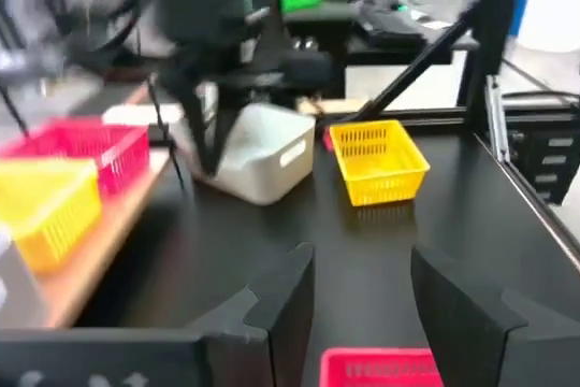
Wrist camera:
<question>In the picture, do the jaws of the gripper sit to the left or to the right of the white basket at (15, 304)?</question>
<answer>right</answer>
<question>Tell me: which way should the gripper move sideways to avoid the pink basket at (378, 367), left or right?</question>
<answer>left</answer>
<question>Moving the gripper 7 inches ahead, are its fingertips carried past the white basket at (15, 304)? (Y/N)</question>
<answer>Y</answer>
<question>In the image, to move the white basket at (15, 304) to the pink basket at (378, 367), is the direction down or up?</question>
<answer>down</answer>
